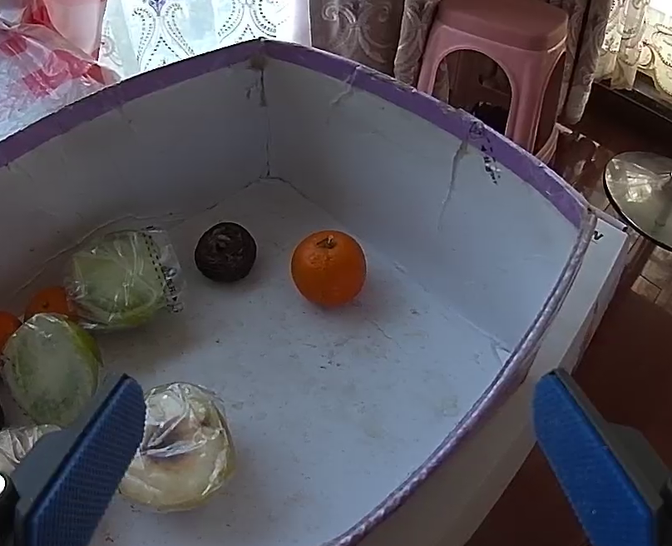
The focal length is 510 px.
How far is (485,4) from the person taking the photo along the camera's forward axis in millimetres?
995

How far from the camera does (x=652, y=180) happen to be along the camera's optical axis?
4.177 feet

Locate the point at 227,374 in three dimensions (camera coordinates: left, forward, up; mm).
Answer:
(61, 279, -57)

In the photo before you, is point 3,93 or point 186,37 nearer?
point 3,93

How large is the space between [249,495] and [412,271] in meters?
0.169

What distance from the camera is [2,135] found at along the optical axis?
245mm

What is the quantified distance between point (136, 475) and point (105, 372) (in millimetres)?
89

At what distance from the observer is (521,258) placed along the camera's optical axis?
252 mm

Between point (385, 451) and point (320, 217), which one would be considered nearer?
point (385, 451)

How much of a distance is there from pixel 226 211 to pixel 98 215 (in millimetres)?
95

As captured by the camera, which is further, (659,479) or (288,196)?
(288,196)

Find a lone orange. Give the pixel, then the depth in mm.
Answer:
(328, 269), 289 mm

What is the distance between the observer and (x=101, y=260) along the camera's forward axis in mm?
277

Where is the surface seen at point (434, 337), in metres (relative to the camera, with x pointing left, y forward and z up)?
(-0.057, 0.294, -0.038)

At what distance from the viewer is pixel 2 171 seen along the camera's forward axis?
24.5 cm

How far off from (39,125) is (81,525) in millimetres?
251

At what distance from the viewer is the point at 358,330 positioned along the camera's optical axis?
299 millimetres

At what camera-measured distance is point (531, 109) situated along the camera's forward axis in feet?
3.308
